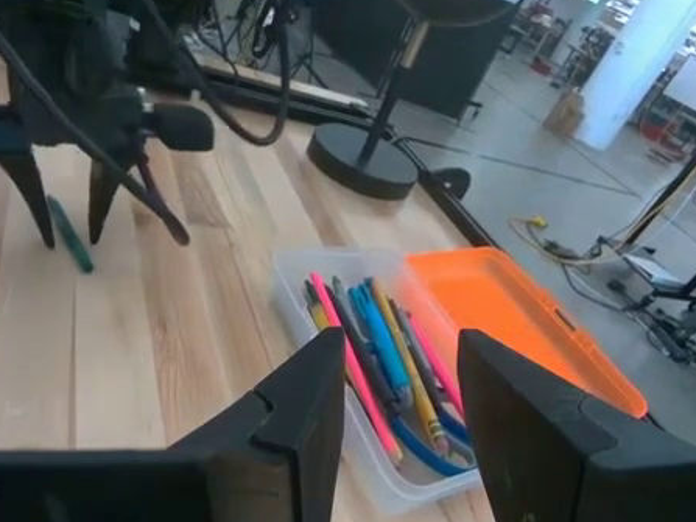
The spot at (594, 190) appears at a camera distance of 173.6 inches.
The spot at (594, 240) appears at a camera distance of 138.8 inches.
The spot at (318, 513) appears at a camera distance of 3.0 inches.
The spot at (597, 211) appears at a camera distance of 158.6 inches.
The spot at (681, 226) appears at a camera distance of 139.4 inches.
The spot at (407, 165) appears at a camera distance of 27.4 inches.
